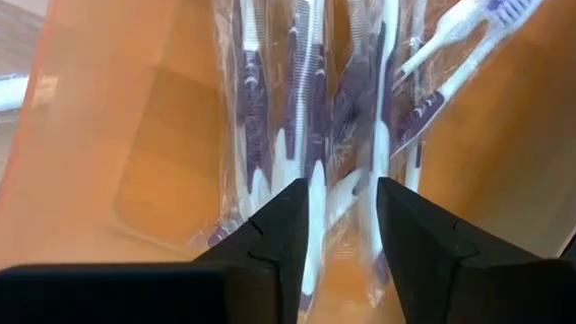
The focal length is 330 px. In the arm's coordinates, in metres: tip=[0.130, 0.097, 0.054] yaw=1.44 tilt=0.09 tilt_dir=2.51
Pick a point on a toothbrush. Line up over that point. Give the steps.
Toothbrush: pixel (301, 142)
Where the gripper would land: (338, 157)
Offset right in the image ≈ -0.017 m
Offset up in the image ≈ 0.013 m
Image right, in the arm's axes = (cos(yaw), sin(yaw)) = (cos(1.44), sin(1.44)) = (0.130, 0.991)
Image up, in the arm's axes = (-sin(yaw), cos(yaw)) = (-0.991, 0.130)
Move = offset right · image right + offset up · image up = -0.017 · (0.130, 0.991) + 0.013 · (-0.991, 0.130) = (-0.015, -0.015) m
New position = tip + move = (0.130, 0.097) + (-0.015, -0.015) = (0.115, 0.082) m
Distance to move = √((-0.015)² + (-0.015)²) = 0.021 m
Already lined up (within 0.02 m)? 0.021 ≥ 0.02, so no
